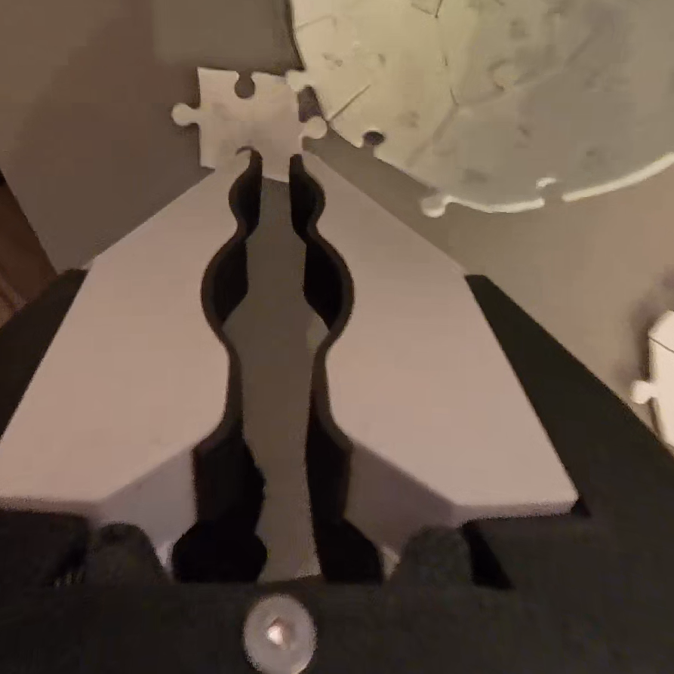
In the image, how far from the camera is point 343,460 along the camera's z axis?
75mm

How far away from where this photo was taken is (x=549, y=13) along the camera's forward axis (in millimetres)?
102

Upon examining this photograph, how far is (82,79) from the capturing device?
0.146 m

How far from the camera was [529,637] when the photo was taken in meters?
0.057

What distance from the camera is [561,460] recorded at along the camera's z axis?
0.075 metres

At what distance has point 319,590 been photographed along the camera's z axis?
58mm

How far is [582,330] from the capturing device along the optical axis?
6.64 inches
